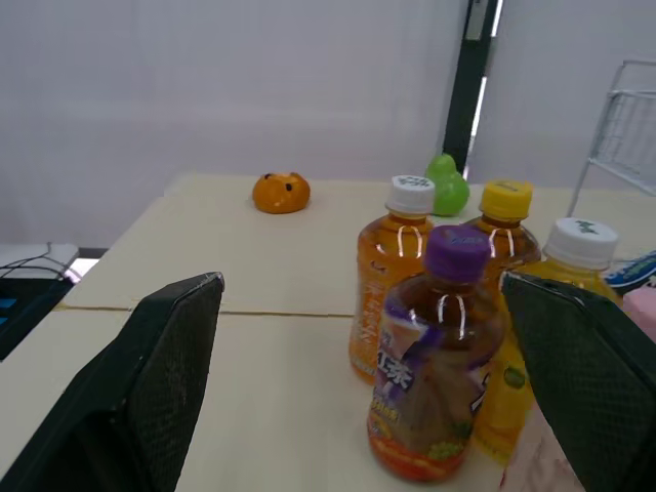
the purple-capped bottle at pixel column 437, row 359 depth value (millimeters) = 188
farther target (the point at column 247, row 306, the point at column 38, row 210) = point at column 38, row 210
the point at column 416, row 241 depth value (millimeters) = 253
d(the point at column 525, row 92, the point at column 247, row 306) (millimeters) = 745
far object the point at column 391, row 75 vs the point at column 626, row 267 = point at column 391, row 75
